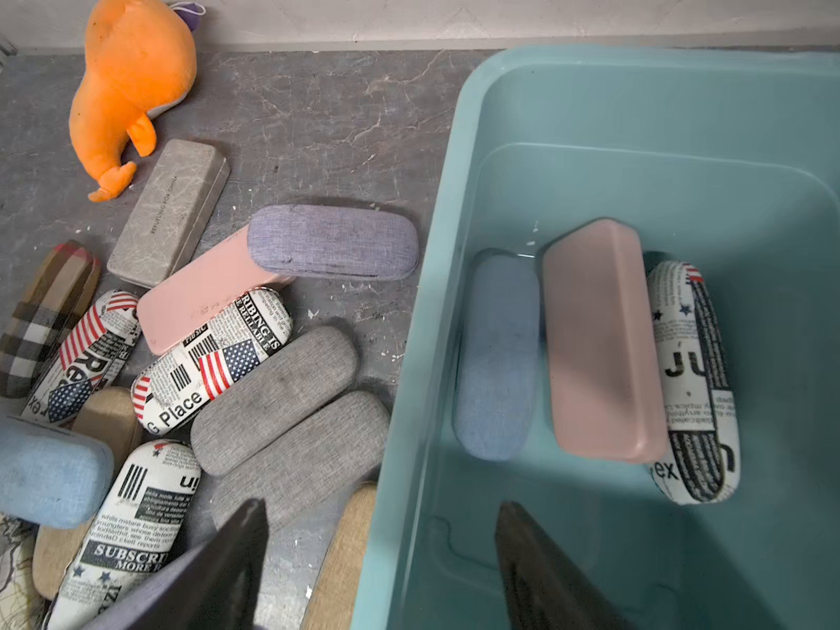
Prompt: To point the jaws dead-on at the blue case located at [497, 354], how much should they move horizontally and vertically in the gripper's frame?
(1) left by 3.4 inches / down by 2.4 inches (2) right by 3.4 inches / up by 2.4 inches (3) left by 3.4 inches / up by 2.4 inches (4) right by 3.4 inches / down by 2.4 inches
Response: 4

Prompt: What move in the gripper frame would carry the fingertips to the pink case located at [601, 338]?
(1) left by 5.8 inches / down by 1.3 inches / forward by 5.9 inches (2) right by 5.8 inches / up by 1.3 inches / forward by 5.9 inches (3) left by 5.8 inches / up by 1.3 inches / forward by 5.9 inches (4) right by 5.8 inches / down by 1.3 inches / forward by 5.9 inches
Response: 4

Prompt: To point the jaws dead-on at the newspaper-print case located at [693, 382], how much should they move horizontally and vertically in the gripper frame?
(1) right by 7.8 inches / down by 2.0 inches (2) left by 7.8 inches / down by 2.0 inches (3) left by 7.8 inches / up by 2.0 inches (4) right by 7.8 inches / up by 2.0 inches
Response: 1

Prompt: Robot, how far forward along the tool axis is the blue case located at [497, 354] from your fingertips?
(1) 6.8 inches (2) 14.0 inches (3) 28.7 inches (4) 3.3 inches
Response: 1

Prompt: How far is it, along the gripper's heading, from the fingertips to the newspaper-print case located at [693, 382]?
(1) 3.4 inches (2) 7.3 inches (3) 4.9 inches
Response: 3

